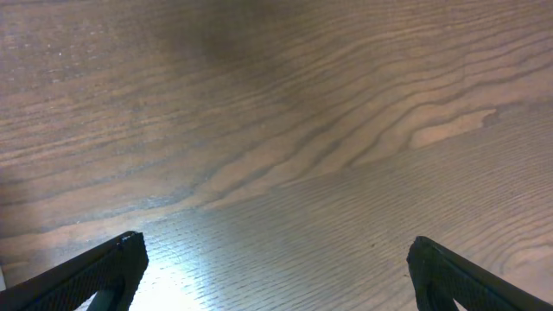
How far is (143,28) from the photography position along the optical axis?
23.3 centimetres

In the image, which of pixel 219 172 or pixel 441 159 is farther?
pixel 441 159

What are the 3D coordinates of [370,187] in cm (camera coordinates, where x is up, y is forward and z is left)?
(-3.3, 28.6, -9.8)

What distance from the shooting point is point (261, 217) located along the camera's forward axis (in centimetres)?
26.2

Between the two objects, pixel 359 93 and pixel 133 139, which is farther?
pixel 359 93

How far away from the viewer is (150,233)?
240 mm

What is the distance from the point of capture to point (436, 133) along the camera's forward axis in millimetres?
303

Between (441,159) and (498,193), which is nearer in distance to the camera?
(441,159)

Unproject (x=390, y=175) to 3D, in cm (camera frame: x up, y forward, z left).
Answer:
(-2.2, 29.1, -12.1)

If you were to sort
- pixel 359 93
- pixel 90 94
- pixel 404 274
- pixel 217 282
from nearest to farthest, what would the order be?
pixel 90 94 < pixel 217 282 < pixel 359 93 < pixel 404 274

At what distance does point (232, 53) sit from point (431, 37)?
0.702 feet

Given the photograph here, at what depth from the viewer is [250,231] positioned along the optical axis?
10.22 inches

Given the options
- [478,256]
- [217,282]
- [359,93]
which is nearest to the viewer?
[217,282]

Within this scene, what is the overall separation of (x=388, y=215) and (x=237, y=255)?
0.160 meters

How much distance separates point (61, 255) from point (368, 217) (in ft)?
0.908

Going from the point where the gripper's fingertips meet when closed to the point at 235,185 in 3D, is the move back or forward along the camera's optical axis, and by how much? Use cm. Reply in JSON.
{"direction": "forward", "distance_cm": 16.0}

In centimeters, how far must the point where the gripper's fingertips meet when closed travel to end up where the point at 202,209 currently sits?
16.7

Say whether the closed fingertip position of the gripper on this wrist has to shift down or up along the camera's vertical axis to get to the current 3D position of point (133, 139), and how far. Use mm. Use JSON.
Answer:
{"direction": "up", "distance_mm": 47}

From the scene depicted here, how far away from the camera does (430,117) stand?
30.0 centimetres

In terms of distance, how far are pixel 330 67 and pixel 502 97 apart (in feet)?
0.710

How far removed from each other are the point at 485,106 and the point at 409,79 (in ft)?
0.343

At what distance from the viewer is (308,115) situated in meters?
0.268

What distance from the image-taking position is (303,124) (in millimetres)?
268

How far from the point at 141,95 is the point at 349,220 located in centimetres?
22.6

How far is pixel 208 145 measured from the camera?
0.249 m

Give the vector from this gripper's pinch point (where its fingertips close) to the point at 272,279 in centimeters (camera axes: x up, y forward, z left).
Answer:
(-8.4, 17.1, 0.1)

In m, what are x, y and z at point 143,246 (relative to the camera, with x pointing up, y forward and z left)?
(-0.032, 0.097, 0.045)
